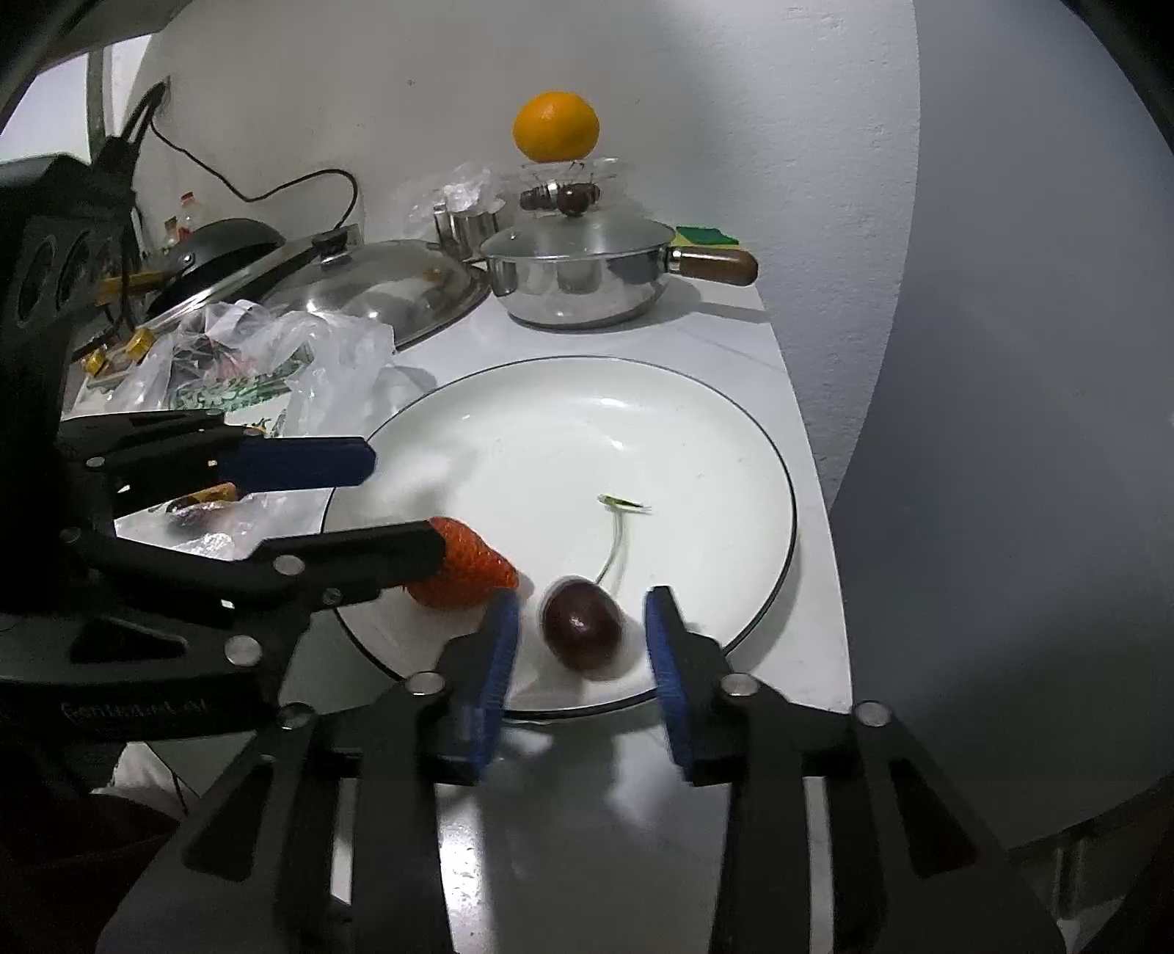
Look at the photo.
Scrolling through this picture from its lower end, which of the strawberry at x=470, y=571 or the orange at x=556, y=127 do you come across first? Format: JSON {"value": "the strawberry"}
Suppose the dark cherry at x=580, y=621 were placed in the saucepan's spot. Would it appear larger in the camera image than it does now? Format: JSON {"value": "no"}
